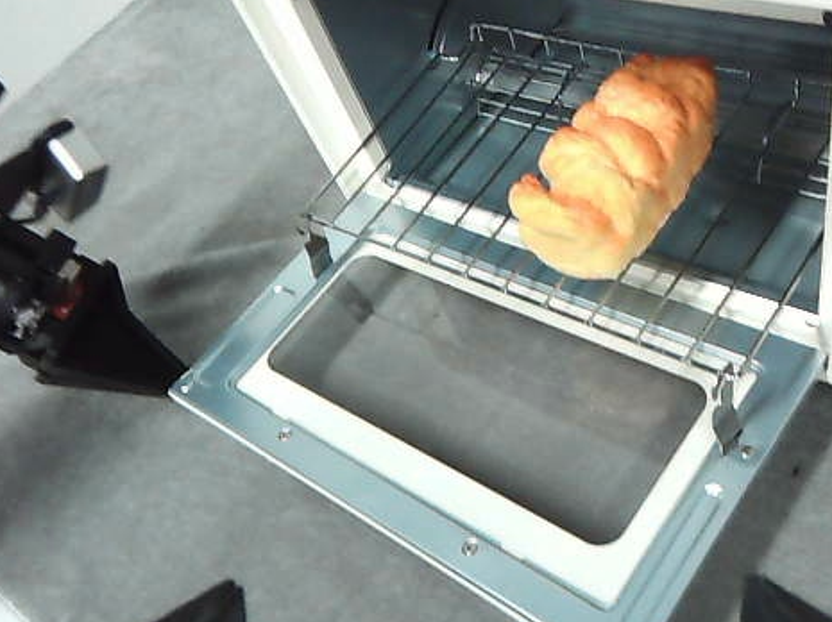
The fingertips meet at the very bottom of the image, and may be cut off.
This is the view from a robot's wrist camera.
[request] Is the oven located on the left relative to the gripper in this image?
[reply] No.
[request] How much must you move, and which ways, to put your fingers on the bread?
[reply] 5.2 centimeters right, 4.6 centimeters up and 23.3 centimeters forward.
